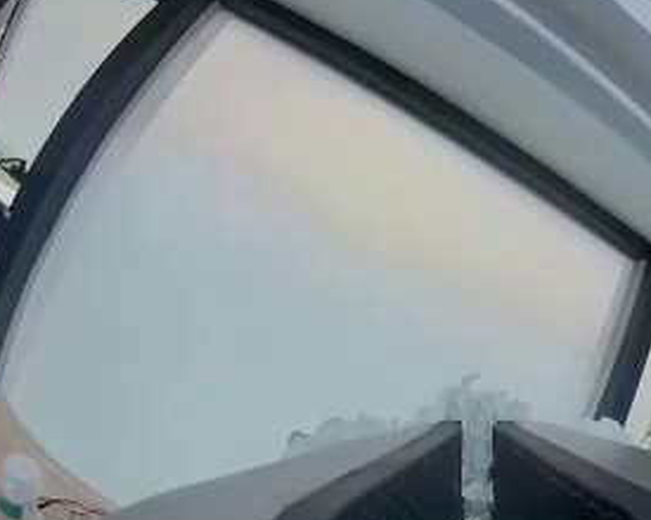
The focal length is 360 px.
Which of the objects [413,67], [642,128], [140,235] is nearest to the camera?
[642,128]

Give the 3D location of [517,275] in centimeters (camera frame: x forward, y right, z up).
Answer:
(89.1, 52.3, -4.7)

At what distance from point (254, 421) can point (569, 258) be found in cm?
98.2

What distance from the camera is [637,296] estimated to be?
818mm

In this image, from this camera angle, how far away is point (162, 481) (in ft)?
2.851

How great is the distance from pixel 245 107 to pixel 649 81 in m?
1.055

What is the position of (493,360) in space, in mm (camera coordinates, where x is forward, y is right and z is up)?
(874, 438, -283)

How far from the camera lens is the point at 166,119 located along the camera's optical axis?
37.35 inches

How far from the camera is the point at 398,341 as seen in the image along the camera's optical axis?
884mm

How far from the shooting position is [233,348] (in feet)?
2.924

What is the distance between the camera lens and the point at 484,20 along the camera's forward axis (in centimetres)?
60.8

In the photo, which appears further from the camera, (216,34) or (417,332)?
(216,34)

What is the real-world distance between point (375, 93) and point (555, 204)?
62.1cm

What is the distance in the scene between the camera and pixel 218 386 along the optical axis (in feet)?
2.901

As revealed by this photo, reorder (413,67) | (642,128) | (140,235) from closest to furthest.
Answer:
(642,128) → (413,67) → (140,235)

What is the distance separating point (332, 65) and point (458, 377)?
3.019 feet

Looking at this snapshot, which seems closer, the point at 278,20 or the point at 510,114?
the point at 510,114

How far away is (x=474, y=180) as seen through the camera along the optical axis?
3.006ft

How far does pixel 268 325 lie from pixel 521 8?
3.164 feet

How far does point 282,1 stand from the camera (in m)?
0.885

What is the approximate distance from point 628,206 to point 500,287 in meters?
0.459

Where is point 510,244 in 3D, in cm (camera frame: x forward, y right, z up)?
(90.1, 50.6, 4.2)

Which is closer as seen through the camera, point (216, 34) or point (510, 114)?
point (510, 114)
